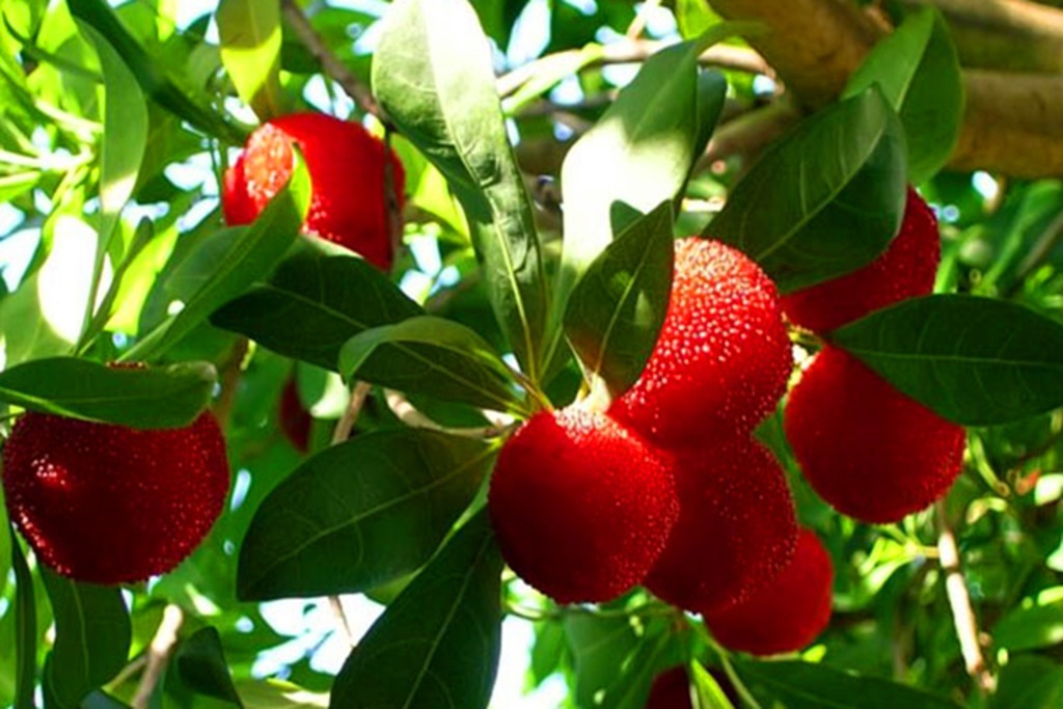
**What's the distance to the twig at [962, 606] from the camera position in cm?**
Roughly 55.8 cm from the viewpoint.

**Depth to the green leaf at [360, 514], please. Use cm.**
It's 40.6 cm away.

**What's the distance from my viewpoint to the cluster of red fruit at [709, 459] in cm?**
Depth: 41.3 cm.

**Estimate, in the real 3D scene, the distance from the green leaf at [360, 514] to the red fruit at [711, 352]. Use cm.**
Around 5.2 cm.

